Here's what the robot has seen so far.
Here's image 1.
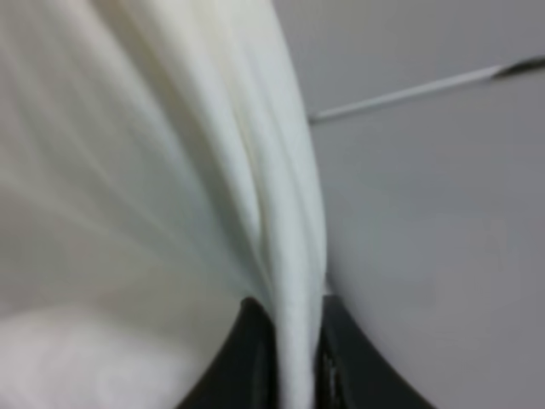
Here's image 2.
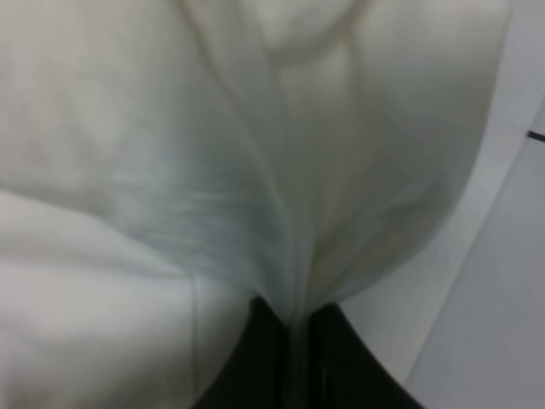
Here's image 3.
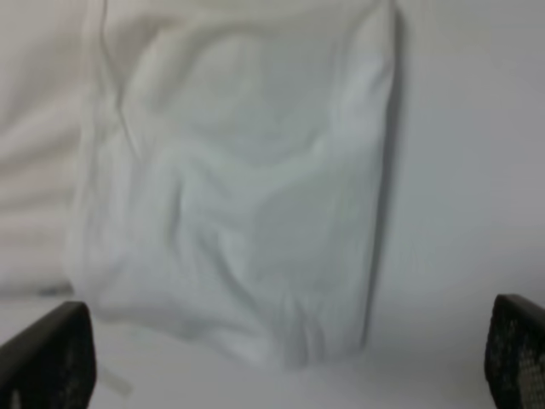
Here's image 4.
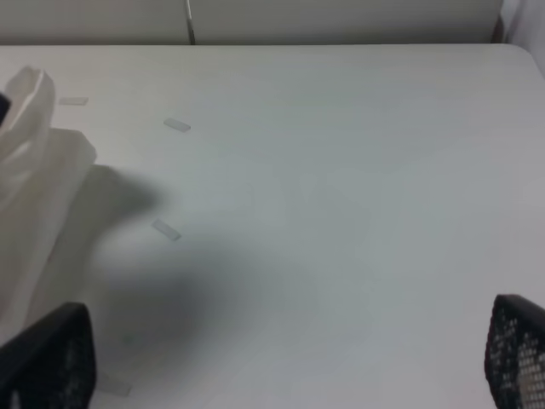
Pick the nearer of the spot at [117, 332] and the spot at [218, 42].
the spot at [117, 332]
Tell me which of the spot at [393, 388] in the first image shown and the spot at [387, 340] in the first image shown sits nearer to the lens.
the spot at [393, 388] in the first image shown
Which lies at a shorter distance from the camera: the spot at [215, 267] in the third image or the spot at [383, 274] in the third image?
the spot at [215, 267] in the third image
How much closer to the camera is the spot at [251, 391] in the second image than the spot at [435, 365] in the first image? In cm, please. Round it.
27 centimeters
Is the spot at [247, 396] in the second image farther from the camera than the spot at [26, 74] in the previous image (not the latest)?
no
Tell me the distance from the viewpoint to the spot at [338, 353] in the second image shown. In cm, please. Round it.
10 centimeters
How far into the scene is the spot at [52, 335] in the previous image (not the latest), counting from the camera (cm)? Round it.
10 centimeters
